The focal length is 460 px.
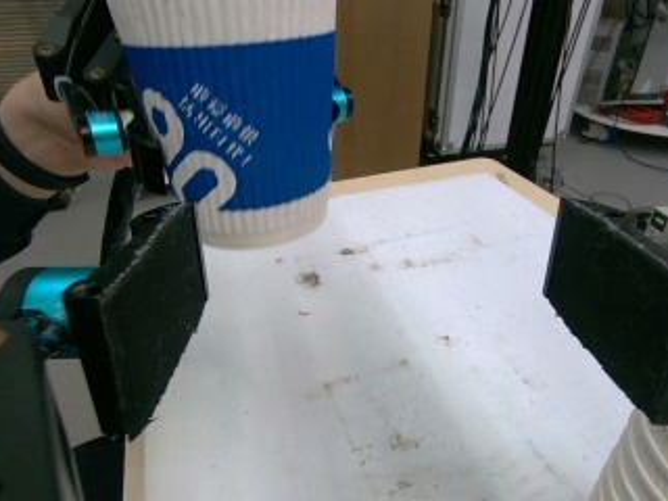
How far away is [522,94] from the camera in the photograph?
1435 millimetres

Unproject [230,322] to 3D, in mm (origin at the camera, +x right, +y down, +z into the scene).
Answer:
(-99, 69, 439)

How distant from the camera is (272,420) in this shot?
0.345 metres

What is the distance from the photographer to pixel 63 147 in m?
0.274

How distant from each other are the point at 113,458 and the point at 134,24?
406 mm

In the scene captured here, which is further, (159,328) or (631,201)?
(631,201)

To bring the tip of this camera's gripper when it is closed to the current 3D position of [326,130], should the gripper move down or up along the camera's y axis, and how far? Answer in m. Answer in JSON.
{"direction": "up", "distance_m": 0.048}

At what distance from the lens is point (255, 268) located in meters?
0.513

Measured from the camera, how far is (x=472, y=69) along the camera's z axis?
2.076 meters

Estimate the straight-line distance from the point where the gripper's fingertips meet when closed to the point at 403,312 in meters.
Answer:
0.340

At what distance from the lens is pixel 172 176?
15.3cm

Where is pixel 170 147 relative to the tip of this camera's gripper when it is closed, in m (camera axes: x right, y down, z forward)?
(-0.062, -0.039, 0.032)

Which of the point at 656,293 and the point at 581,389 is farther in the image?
the point at 581,389

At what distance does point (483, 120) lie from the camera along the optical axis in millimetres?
1386

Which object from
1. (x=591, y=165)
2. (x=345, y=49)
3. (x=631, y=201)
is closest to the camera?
(x=345, y=49)

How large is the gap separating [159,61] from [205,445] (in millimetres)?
284

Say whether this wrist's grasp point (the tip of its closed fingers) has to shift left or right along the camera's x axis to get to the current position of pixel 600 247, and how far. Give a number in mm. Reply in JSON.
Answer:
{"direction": "right", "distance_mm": 42}

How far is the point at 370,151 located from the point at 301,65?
6.925 feet

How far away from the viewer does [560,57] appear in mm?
1357

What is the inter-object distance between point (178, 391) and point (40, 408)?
34.3 centimetres

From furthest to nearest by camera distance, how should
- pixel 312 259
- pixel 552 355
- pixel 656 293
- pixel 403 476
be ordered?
pixel 312 259 → pixel 552 355 → pixel 403 476 → pixel 656 293

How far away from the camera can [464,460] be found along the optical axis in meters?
0.312

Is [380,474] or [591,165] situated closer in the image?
[380,474]

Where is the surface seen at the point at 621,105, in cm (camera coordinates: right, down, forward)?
(182.8, -92.5, 284.4)

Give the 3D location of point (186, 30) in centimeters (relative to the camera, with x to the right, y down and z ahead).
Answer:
(-3.9, -5.8, 11.9)

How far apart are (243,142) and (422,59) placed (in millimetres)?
2107

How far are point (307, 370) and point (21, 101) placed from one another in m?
0.275
